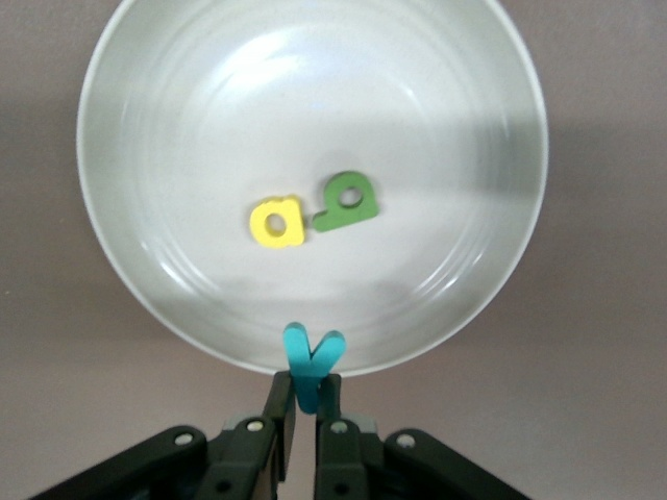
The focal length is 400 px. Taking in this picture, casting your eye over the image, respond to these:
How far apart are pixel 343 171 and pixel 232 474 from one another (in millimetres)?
135

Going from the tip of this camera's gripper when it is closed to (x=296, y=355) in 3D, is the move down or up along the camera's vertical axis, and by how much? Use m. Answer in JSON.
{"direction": "up", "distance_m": 0.022}

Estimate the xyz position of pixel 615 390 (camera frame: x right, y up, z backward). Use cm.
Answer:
(17.6, -8.7, -25.1)

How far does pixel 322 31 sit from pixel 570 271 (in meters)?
0.175

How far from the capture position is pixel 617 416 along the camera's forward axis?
0.260 meters

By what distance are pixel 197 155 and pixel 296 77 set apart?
0.186ft

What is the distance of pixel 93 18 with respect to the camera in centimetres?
16.6

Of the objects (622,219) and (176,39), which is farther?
(622,219)

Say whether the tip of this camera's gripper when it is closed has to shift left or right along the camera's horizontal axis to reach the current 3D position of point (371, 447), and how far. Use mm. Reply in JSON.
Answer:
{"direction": "right", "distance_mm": 21}

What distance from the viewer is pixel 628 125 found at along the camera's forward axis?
0.187 metres

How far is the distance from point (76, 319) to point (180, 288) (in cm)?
7.5

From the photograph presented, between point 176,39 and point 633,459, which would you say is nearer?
point 176,39

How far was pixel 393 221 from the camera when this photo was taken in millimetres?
200

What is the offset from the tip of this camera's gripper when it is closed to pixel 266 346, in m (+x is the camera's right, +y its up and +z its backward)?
(-0.027, 0.009, -0.051)

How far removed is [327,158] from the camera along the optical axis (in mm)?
187

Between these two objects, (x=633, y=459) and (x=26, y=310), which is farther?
(x=633, y=459)

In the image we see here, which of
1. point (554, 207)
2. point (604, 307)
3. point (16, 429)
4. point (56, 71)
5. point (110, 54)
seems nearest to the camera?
point (110, 54)

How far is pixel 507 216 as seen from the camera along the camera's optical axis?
0.607 ft

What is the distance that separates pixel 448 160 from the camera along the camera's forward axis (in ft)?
0.611

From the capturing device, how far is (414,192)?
19.4 centimetres

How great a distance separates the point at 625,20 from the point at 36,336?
0.335 metres

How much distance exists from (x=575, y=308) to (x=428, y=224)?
4.12 inches

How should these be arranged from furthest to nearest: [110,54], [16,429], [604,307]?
[16,429], [604,307], [110,54]

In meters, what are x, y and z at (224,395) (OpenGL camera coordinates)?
(-0.069, -0.089, -0.249)

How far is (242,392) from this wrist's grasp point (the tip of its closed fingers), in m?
0.100

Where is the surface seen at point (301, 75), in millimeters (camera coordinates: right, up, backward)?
(-15, 75, -172)

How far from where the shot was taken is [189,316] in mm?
203
